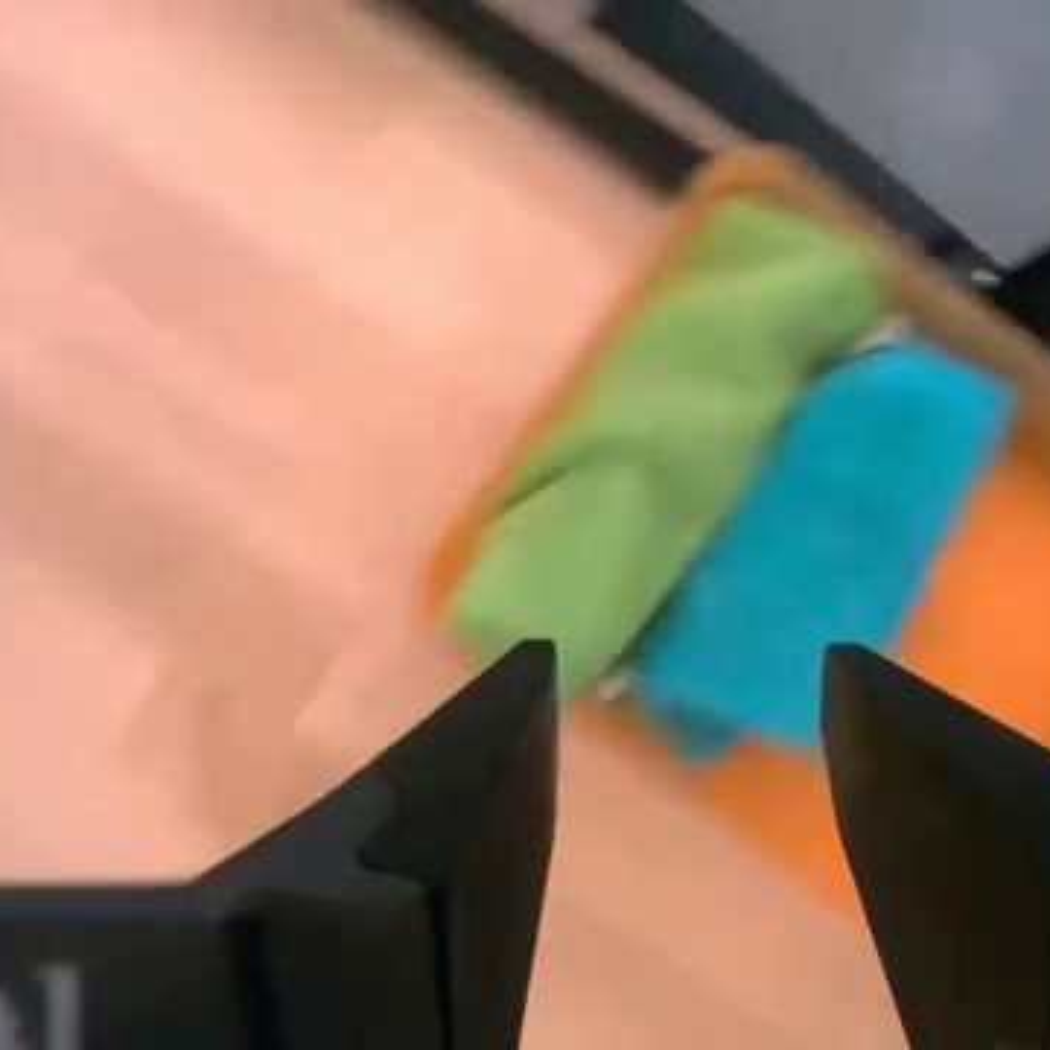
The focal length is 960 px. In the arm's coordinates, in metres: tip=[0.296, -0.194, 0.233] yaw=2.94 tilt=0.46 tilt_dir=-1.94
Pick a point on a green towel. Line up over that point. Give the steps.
Green towel: pixel (666, 453)
Where the gripper would land: (618, 643)
Offset right in the image: about 0.017 m
Offset up in the image: about 0.060 m
Image right, in the arm's axes = (cos(yaw), sin(yaw)) = (cos(2.94), sin(2.94)) = (-0.980, 0.200)
Image up, in the arm's axes = (-sin(yaw), cos(yaw)) = (-0.200, -0.980)
Move = offset right * image right + offset up * image up = 0.017 * (-0.980, 0.200) + 0.060 * (-0.200, -0.980) = (-0.029, -0.055) m
Target = tip + move = (0.296, -0.194) + (-0.029, -0.055) = (0.267, -0.249) m
Length of the move = sqrt((-0.029)^2 + (-0.055)^2) = 0.062 m
Lined up to begin with (within 0.02 m)? 0.062 >= 0.02, so no
